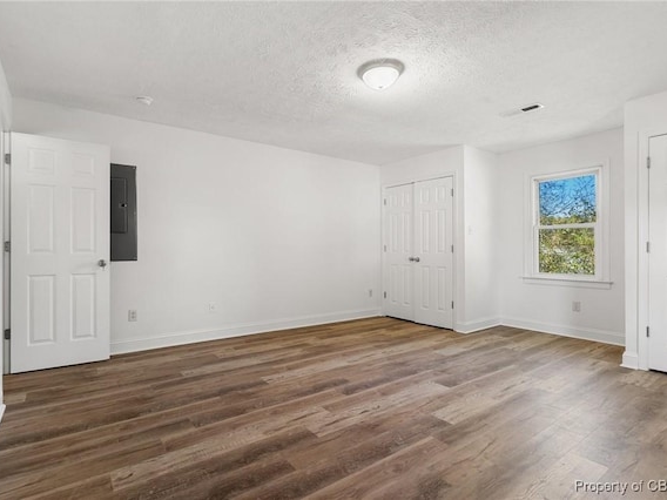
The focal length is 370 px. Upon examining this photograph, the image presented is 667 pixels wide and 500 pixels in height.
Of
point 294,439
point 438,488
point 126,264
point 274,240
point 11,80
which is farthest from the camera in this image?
point 274,240

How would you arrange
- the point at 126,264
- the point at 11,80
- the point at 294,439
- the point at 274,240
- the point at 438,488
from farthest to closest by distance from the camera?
the point at 274,240 → the point at 126,264 → the point at 11,80 → the point at 294,439 → the point at 438,488

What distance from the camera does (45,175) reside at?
3334 mm

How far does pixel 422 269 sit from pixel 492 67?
320 centimetres

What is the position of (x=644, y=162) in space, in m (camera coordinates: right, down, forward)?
(2.86, -0.81, 3.45)

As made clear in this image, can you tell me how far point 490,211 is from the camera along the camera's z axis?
540cm

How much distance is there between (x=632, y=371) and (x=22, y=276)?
18.4 ft

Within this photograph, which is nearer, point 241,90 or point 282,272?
point 241,90

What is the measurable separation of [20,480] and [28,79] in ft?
9.97

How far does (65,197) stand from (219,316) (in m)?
2.09

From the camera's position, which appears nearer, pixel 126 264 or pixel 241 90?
pixel 241 90

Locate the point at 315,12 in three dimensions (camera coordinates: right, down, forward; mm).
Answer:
(-112, -1431, 2203)

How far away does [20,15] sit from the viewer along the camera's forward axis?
221cm

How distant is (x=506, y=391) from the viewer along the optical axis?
2.92 metres

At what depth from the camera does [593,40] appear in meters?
2.51

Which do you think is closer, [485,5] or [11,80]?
[485,5]

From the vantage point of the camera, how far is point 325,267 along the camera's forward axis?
5.64m

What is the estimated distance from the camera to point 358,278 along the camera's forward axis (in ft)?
19.8

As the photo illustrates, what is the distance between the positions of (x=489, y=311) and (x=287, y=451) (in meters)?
4.19

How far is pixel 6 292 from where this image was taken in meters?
3.20

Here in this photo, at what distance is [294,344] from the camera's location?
4314mm

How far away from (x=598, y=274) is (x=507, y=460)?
363 centimetres

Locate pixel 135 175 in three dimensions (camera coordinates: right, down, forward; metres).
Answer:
(-2.18, -0.82, 3.98)
